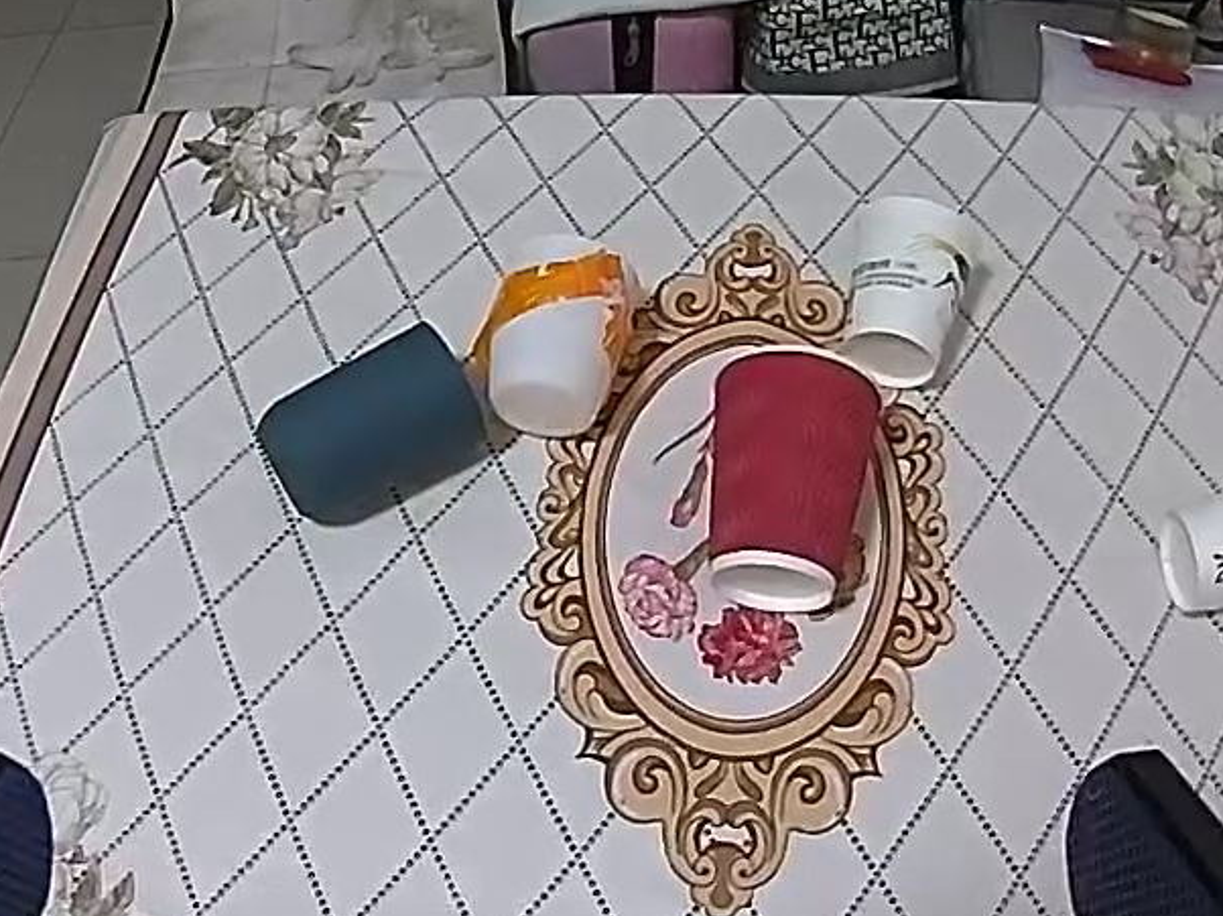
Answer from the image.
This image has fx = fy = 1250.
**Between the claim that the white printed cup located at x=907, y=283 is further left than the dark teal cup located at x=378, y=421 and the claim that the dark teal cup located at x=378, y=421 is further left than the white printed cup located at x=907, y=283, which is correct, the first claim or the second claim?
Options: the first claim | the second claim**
the second claim

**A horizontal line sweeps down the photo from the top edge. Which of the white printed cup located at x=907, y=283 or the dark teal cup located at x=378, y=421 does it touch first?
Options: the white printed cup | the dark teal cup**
the white printed cup

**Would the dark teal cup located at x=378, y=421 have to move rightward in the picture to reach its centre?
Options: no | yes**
yes

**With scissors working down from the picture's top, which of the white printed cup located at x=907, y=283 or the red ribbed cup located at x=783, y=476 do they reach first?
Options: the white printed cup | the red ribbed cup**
the white printed cup

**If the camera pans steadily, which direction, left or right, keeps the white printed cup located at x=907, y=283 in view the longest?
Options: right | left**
right

